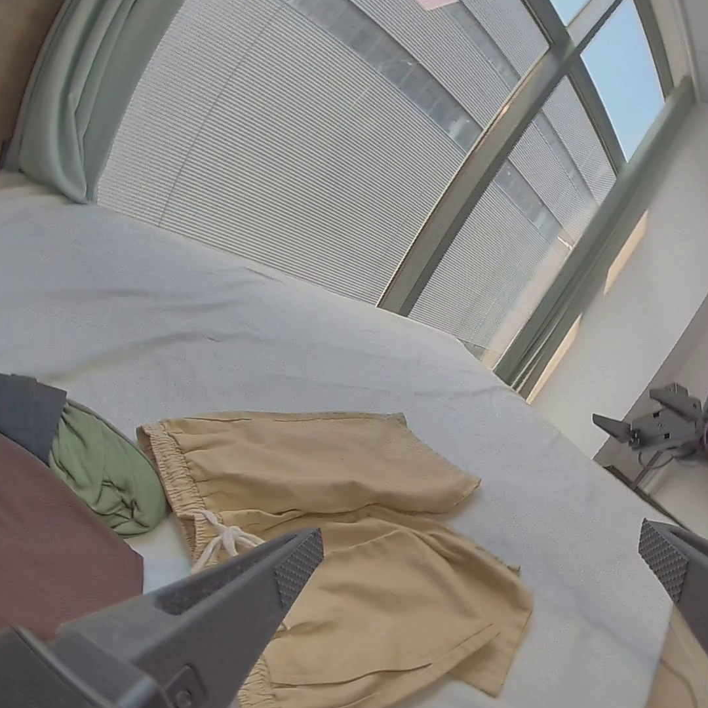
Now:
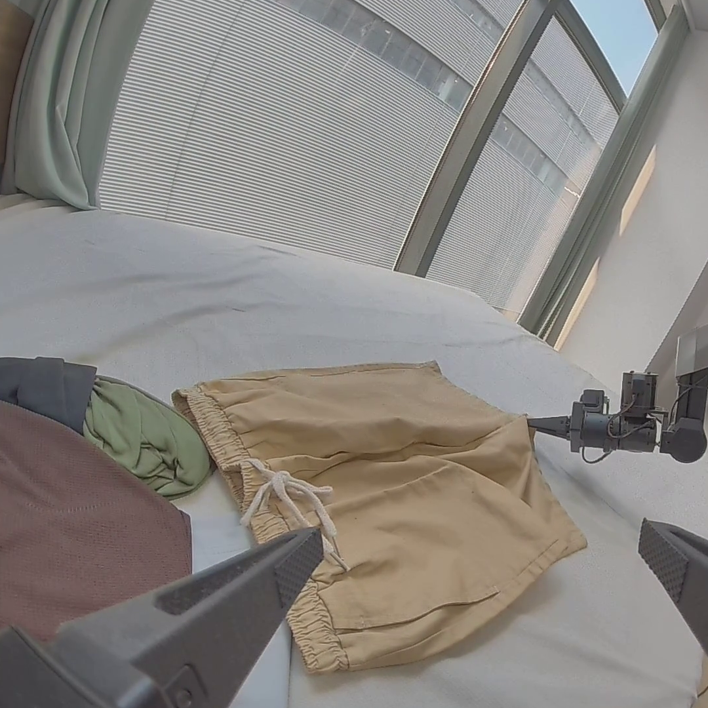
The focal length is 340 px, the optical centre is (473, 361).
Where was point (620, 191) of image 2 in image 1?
[609, 251]
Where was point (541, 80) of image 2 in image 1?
[549, 131]
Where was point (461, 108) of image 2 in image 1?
[469, 149]
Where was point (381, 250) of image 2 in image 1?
[369, 281]
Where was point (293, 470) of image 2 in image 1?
[244, 524]
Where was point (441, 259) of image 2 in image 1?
[428, 297]
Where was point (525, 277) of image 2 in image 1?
[507, 325]
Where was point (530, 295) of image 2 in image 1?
[511, 342]
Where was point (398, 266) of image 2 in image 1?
[384, 301]
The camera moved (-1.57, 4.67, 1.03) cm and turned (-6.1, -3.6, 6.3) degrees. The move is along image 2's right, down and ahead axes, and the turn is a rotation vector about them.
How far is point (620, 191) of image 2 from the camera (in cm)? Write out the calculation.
Same point in image 1: (609, 251)
Lens distortion: too large to triangulate
Depth: about 202.3 cm
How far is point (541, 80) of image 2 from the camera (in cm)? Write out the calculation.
Same point in image 1: (549, 131)
Lens distortion: too large to triangulate
Depth: about 143.6 cm
